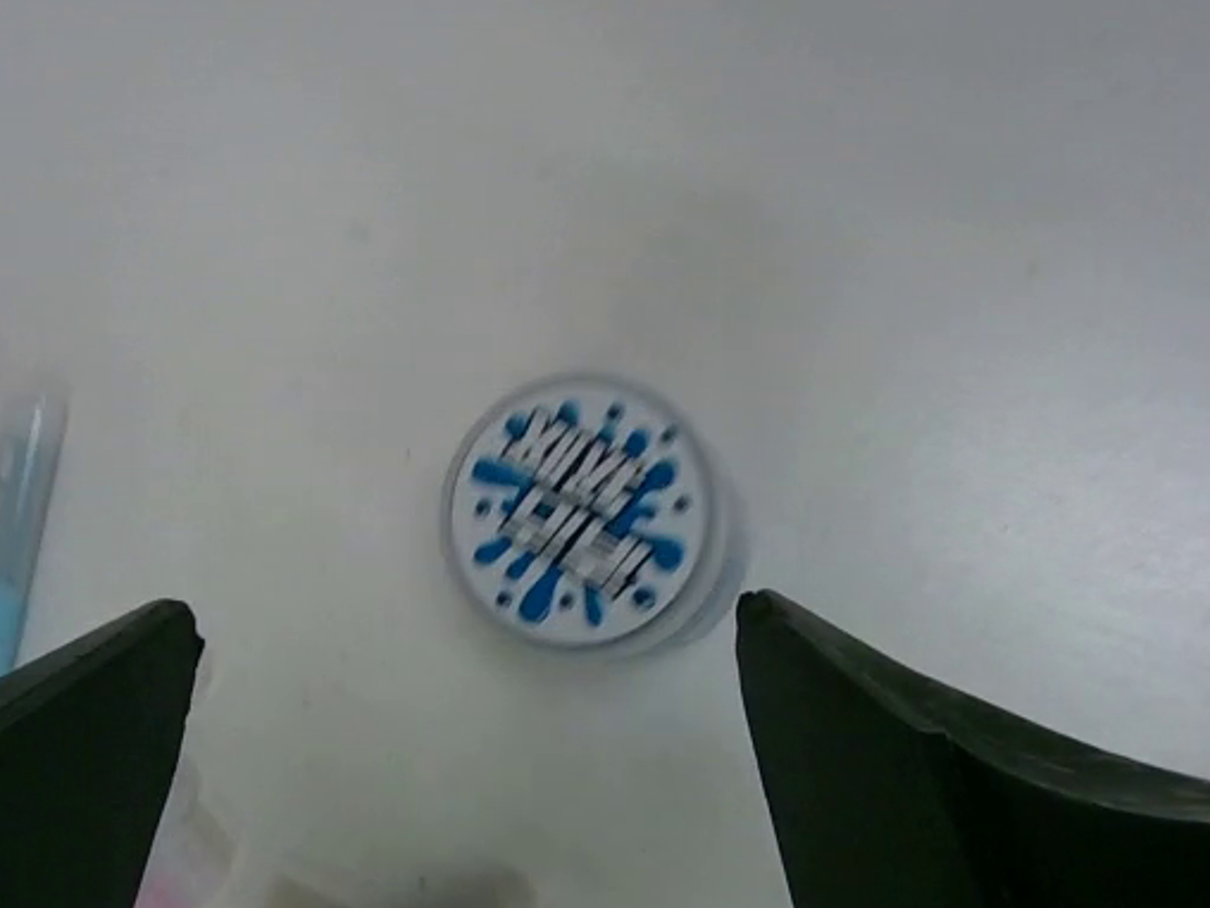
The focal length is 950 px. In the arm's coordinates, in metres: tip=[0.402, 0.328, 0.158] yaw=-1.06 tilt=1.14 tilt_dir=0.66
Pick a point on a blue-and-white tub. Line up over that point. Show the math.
Blue-and-white tub: pixel (587, 513)
Where the gripper would land: (563, 645)
Error right in the picture ~ 0.007 m
Error up in the picture ~ 0.028 m
Picture right, in the arm's axes = (cos(yaw), sin(yaw)) = (cos(-1.06), sin(-1.06)) = (0.489, -0.872)
Picture up, in the arm's axes = (-sin(yaw), cos(yaw)) = (0.872, 0.489)
Move = error right * picture right + error up * picture up = 0.007 * (0.489, -0.872) + 0.028 * (0.872, 0.489) = (0.028, 0.008) m
Target = tip + move = (0.402, 0.328) + (0.028, 0.008) = (0.430, 0.336) m
Distance to move = sqrt(0.028**2 + 0.008**2) = 0.029 m
Lined up already (within 0.02 m)? 0.029 >= 0.02, so no
